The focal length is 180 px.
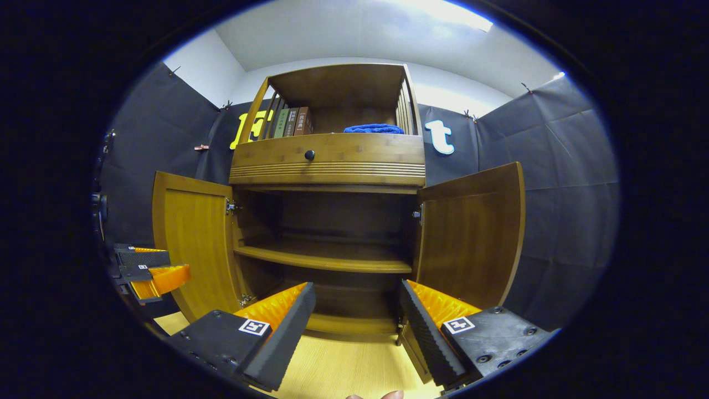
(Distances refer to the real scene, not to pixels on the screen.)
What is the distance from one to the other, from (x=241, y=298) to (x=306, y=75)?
0.995 meters

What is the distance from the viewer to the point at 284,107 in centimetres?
73.6

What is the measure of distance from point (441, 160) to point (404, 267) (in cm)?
84.7

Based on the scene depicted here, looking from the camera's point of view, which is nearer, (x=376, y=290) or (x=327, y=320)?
(x=327, y=320)

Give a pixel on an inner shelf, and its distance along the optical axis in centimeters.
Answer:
[324, 258], 48.3 centimeters

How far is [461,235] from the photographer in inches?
9.31

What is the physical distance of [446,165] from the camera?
3.213 ft

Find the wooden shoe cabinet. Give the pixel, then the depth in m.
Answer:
(332, 160), 0.418 m

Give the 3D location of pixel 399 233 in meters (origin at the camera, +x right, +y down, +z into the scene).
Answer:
(0.185, 0.141, 0.733)

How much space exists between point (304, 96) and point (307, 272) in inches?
38.22

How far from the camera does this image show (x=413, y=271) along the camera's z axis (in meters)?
0.401

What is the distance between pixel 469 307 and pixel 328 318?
0.609m

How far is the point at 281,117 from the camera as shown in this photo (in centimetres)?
66.5

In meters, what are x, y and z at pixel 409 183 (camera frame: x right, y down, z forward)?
(0.127, -0.054, 0.401)

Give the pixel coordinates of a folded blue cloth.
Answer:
(374, 129)

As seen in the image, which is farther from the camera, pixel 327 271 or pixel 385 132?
pixel 327 271

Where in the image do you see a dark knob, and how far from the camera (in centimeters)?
(309,155), 40.3 centimeters

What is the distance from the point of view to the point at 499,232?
0.154 meters

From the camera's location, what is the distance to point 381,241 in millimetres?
746

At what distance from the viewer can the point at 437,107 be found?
1031 mm

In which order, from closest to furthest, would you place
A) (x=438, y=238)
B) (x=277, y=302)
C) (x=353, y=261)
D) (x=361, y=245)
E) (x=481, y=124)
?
(x=277, y=302)
(x=438, y=238)
(x=353, y=261)
(x=361, y=245)
(x=481, y=124)
